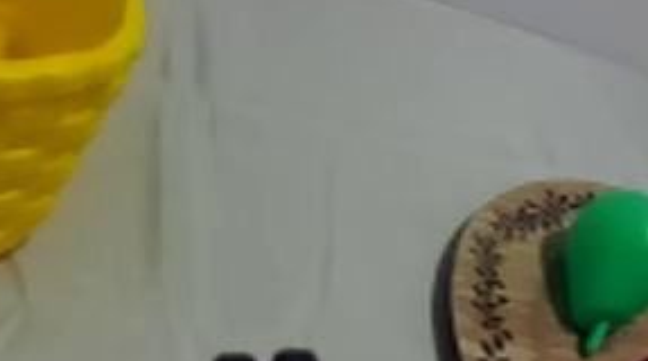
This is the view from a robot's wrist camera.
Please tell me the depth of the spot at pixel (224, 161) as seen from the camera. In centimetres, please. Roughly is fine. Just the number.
47
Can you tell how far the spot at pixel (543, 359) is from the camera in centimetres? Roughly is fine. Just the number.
43
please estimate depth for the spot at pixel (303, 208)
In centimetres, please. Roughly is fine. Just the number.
46
